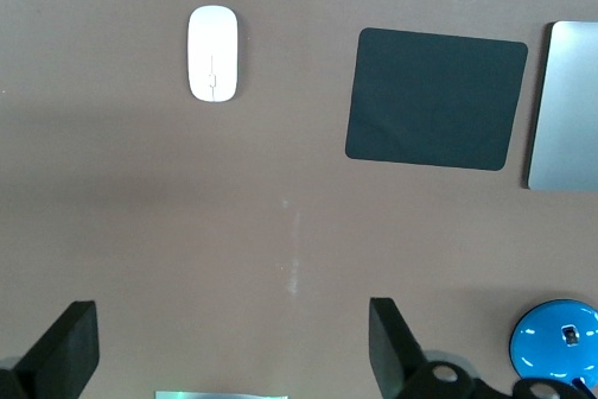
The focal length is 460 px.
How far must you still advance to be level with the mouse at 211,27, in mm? Estimated 388 mm.
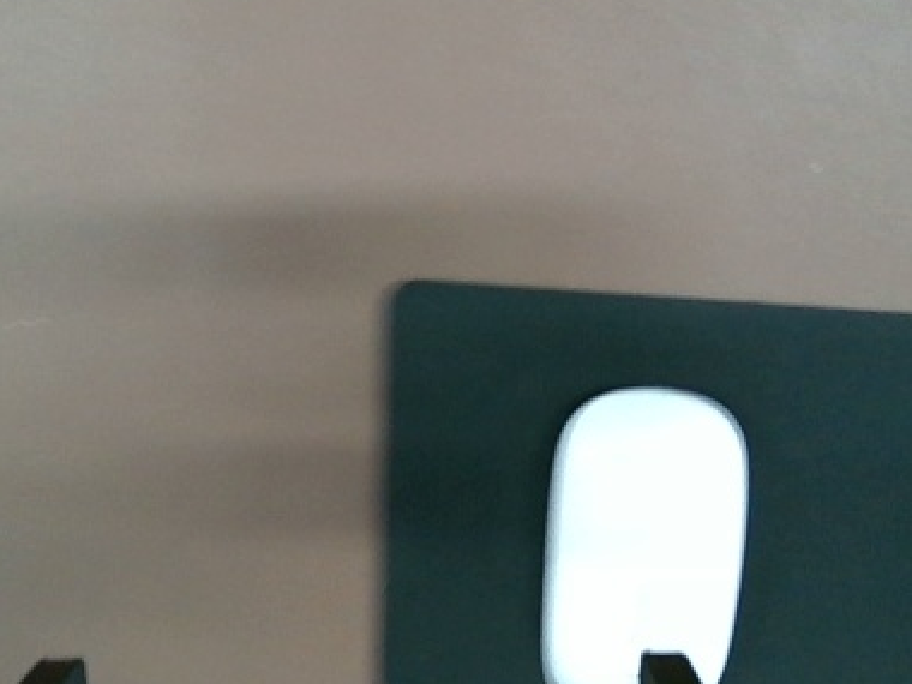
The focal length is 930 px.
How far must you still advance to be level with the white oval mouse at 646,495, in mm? Estimated 129 mm.
